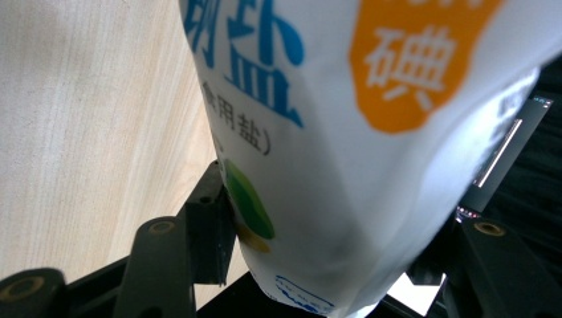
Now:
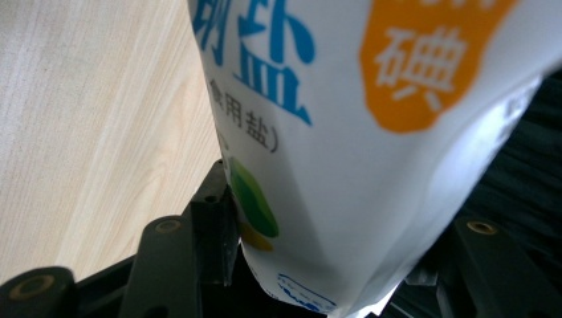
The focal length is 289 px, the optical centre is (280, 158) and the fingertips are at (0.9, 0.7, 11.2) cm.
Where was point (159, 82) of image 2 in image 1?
[183, 99]
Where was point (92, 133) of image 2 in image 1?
[125, 154]
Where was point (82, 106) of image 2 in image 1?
[115, 130]
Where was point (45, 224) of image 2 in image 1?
[91, 244]
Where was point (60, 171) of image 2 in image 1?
[100, 193]
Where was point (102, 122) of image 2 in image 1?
[134, 143]
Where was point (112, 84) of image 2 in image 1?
[139, 106]
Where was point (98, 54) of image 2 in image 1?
[125, 80]
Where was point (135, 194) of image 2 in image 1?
[170, 208]
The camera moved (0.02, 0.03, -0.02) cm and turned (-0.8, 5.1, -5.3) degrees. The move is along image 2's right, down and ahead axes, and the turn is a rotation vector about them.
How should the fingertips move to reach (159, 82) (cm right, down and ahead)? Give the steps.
Same point in image 1: (183, 99)
Lens distortion: small
Corrected for the turn = (183, 99) rotated by (0.8, -5.1, 5.3) degrees = (159, 82)
Shift in x = 159 − 159 = 0 px, too small to triangulate
Estimated depth ≈ 20.4 cm
Right of the camera = (x − centre x) × depth / focal length = (159 − 280) × 20.4 / 289 = -8.5 cm
Down from the camera = (y − centre y) × depth / focal length = (82 − 158) × 20.4 / 289 = -5.4 cm
Offset = (right, down, depth) − fingertips = (-8.5, -5.4, 20.4) − (0.9, 0.7, 11.2) = (-9.4, -6.1, 9.2) cm
If I closed now, would that point be between the fingertips? no
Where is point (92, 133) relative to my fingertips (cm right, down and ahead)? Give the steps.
Same point in image 1: (125, 154)
Lens distortion: small
Corrected for the turn = (125, 154) rotated by (0.8, -5.1, 5.3) degrees = (91, 133)
Shift in x = 91 − 92 = -1 px, too small to triangulate
Estimated depth ≈ 18.0 cm
Right of the camera = (x − centre x) × depth / focal length = (92 − 280) × 18.0 / 289 = -11.7 cm
Down from the camera = (y − centre y) × depth / focal length = (133 − 158) × 18.0 / 289 = -1.6 cm
Offset = (right, down, depth) − fingertips = (-11.7, -1.6, 18.0) − (0.9, 0.7, 11.2) = (-12.6, -2.3, 6.8) cm
If I closed now, would that point be between the fingertips? no
